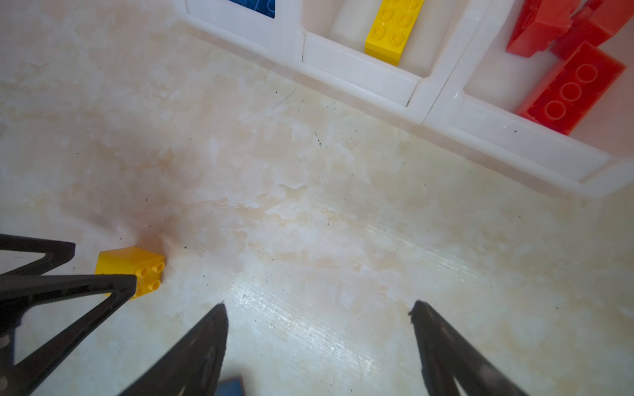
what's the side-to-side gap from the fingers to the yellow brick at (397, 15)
Right 6.7 centimetres

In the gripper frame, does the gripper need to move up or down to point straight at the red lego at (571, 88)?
Up

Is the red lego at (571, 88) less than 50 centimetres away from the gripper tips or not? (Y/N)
Y

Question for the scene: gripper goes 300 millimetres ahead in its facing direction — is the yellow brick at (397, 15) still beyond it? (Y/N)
N

